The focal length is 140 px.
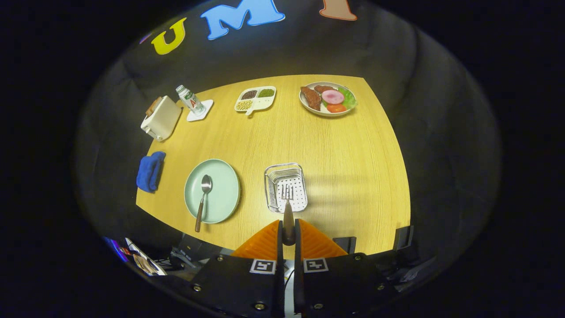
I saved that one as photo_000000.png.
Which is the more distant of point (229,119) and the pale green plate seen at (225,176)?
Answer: point (229,119)
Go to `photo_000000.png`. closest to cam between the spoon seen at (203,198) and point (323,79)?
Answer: spoon seen at (203,198)
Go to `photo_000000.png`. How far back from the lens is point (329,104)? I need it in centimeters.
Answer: 41.5
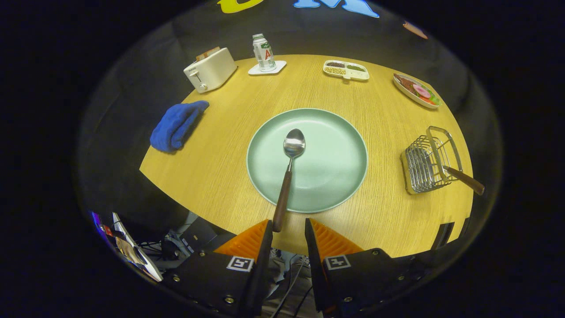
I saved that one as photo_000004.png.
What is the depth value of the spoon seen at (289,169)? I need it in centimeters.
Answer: 22.6
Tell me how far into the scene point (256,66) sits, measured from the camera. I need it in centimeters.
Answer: 45.2
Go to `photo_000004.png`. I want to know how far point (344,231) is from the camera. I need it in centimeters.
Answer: 18.5
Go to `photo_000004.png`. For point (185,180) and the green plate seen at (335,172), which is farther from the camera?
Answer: point (185,180)
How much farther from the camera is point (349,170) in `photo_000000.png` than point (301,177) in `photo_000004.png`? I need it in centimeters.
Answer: 10.2
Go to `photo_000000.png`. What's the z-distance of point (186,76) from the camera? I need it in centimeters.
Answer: 49.3
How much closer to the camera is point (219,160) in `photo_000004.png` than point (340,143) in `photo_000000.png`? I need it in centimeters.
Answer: 9.1
